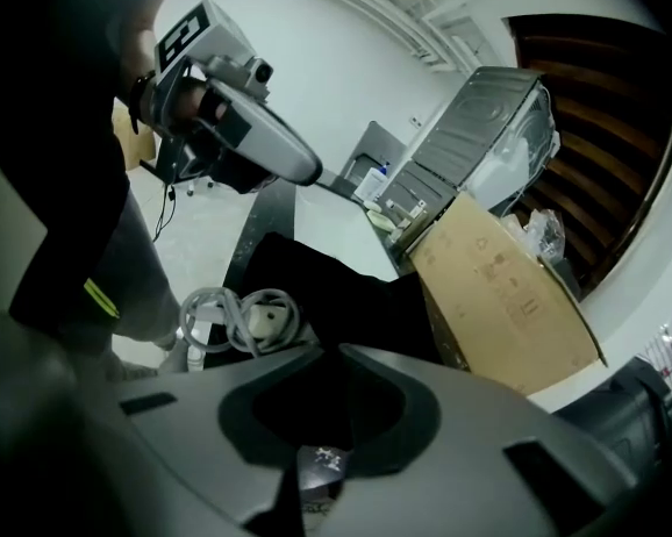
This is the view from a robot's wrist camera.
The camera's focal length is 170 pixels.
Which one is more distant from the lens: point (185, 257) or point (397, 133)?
point (397, 133)
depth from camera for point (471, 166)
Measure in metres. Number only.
0.62
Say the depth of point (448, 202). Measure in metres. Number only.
0.72
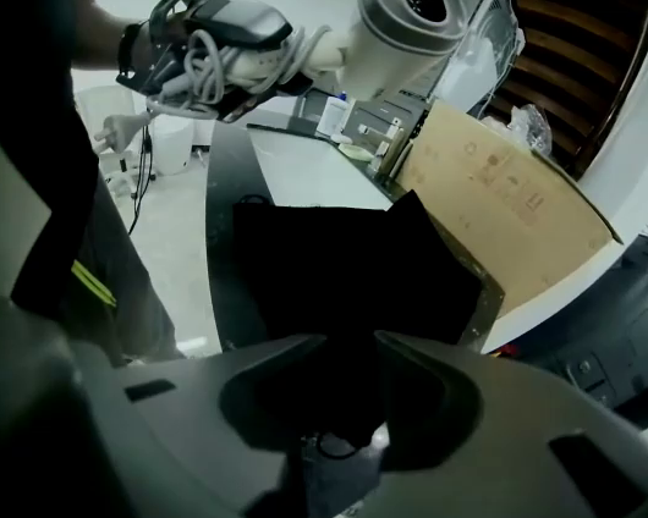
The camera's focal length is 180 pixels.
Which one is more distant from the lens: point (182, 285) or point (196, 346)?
point (182, 285)
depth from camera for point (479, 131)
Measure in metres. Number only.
0.25
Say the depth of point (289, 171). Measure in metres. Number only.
0.35
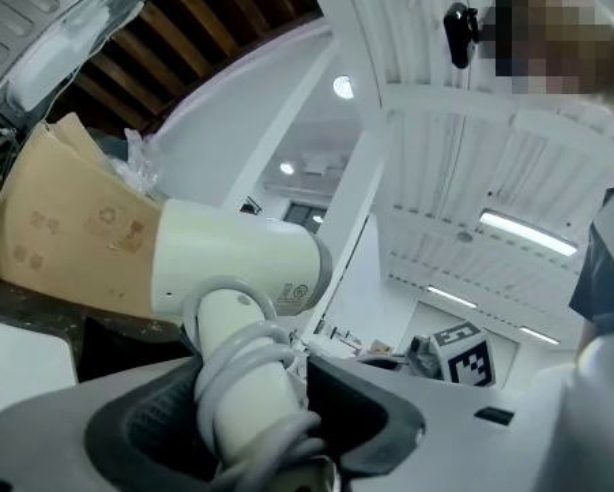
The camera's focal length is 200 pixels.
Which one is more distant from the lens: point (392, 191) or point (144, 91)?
point (392, 191)
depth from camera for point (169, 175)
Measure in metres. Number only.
1.08
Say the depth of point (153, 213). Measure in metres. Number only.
0.32
